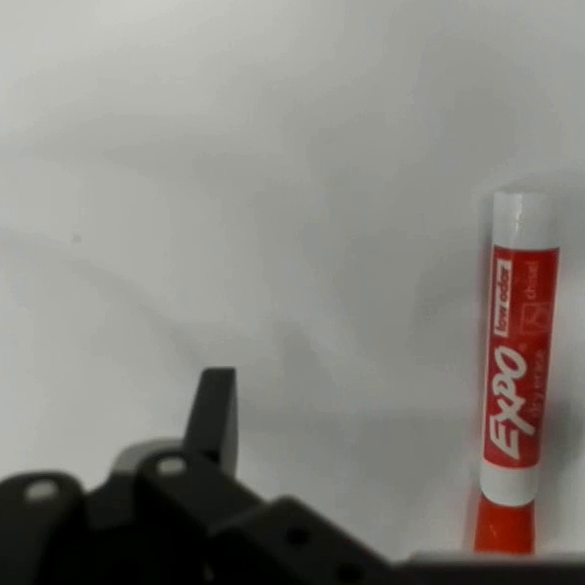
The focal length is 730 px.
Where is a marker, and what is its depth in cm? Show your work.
Location: (523, 249)
Edge pixels: (485, 370), (548, 375)
Apparent span = √((548 − 485)² + (375 − 370)²) = 63 px
Actual span ≈ 1.7 cm
Distance = focal length × actual span ÷ apparent span = 730 × 1.7 ÷ 63 = 19.7 cm
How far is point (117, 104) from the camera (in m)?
0.203
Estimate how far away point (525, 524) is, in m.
0.225
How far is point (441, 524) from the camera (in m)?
0.243
